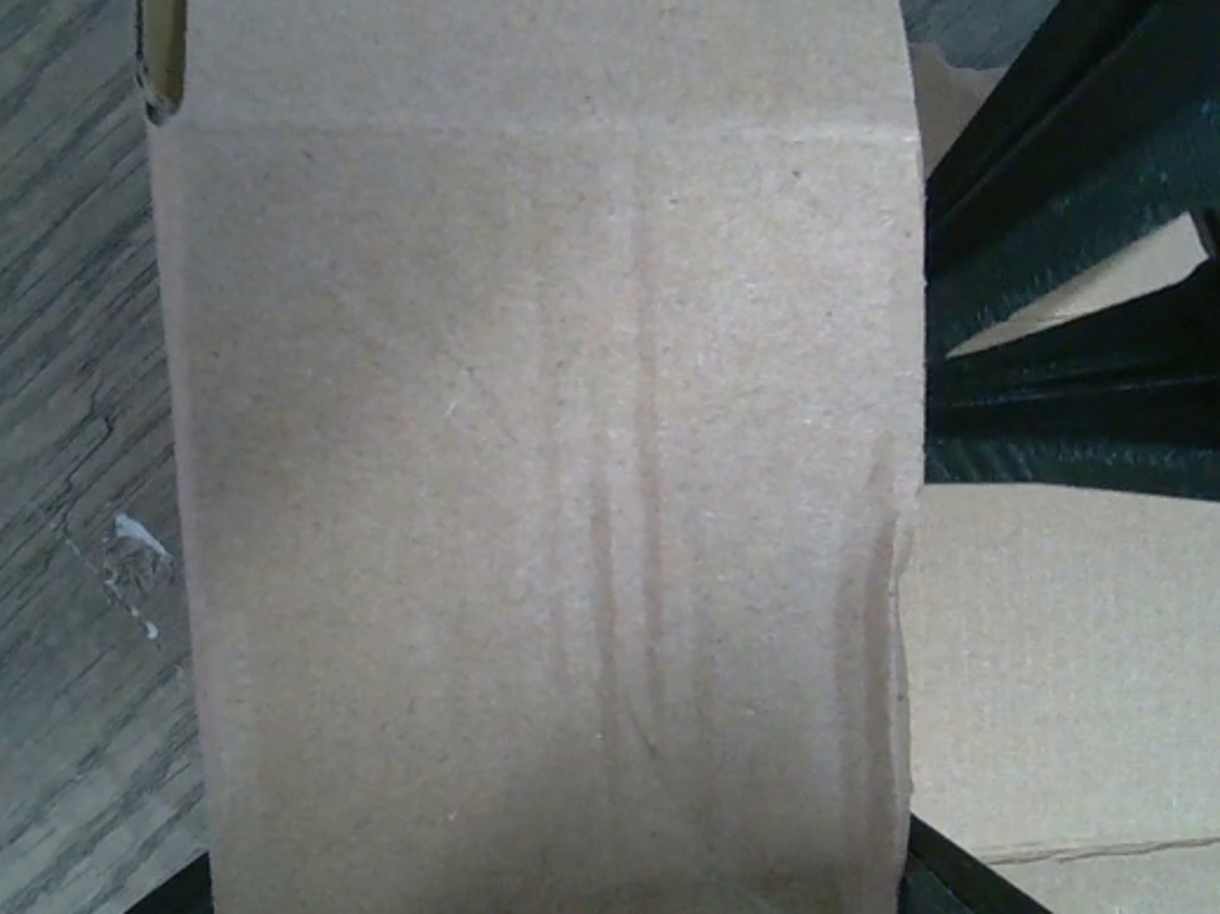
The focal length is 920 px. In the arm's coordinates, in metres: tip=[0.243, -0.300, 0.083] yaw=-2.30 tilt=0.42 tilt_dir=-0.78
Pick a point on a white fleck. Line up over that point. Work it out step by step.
White fleck: at (125, 525)
Where the gripper would land: (581, 862)
Offset right in the picture ~ -0.080 m
Offset up in the picture ~ 0.034 m
Picture right, in the arm's axes = (cos(yaw), sin(yaw)) = (cos(-2.30), sin(-2.30)) = (-0.666, -0.746)
Picture up, in the arm's axes = (-sin(yaw), cos(yaw)) = (0.746, -0.666)
Move = offset right * picture right + offset up * picture up = -0.080 * (-0.666, -0.746) + 0.034 * (0.746, -0.666) = (0.079, 0.037) m
Target = tip + move = (0.243, -0.300) + (0.079, 0.037) = (0.322, -0.263) m
Distance to move = sqrt(0.079**2 + 0.037**2) = 0.087 m
Lined up before moving (within 0.02 m)? 0.087 >= 0.02, so no
